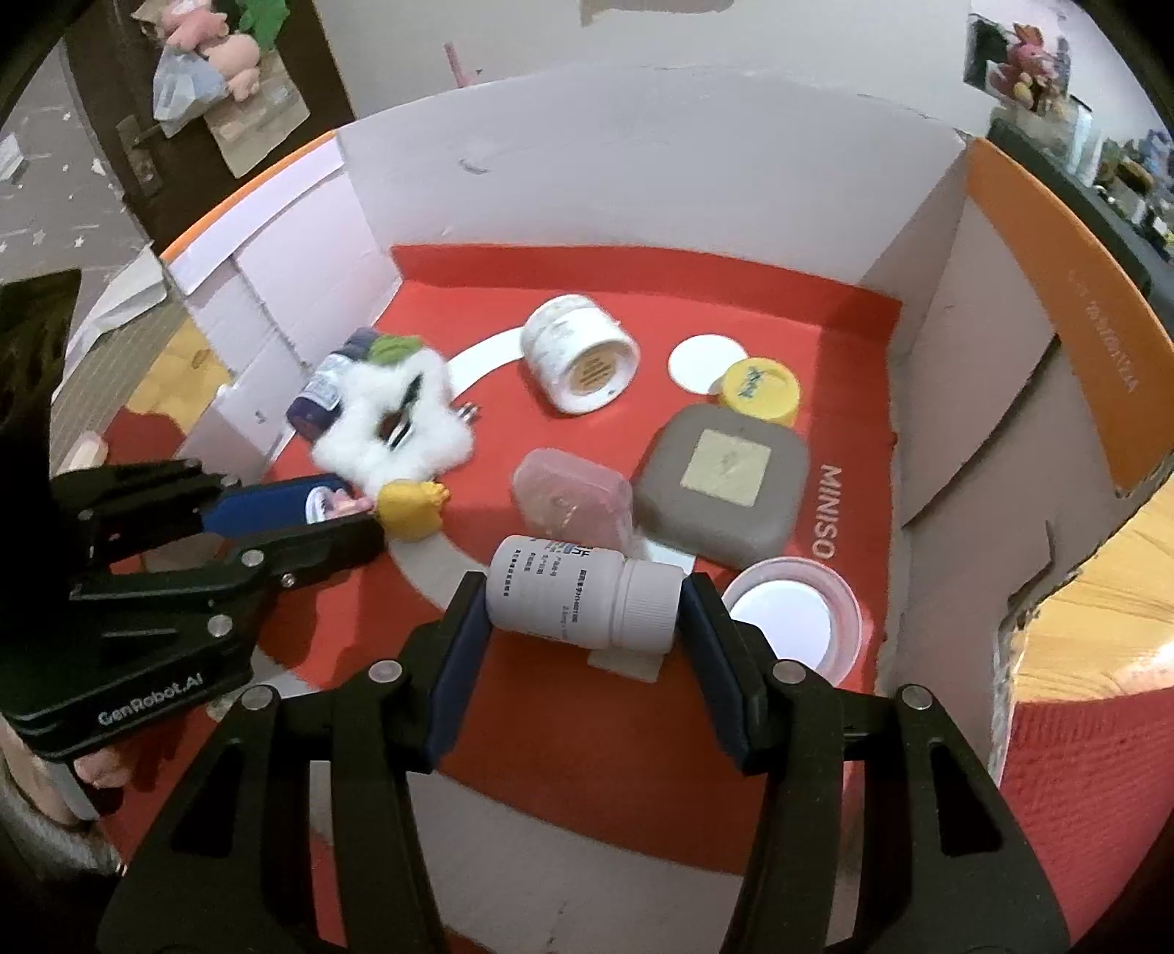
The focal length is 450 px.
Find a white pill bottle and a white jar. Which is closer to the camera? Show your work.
White pill bottle: at (566, 588), depth ≈ 10.4 cm
White jar: at (580, 353), depth ≈ 14.3 cm
Compare the depths: 10.4 < 14.3
Closer to the camera: white pill bottle
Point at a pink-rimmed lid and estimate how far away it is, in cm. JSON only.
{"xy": [793, 617], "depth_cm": 11.3}
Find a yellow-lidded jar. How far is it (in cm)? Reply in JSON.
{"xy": [760, 390], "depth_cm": 14.6}
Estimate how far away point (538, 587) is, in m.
0.105
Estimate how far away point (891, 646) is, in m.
0.105
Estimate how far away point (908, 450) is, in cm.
13.4
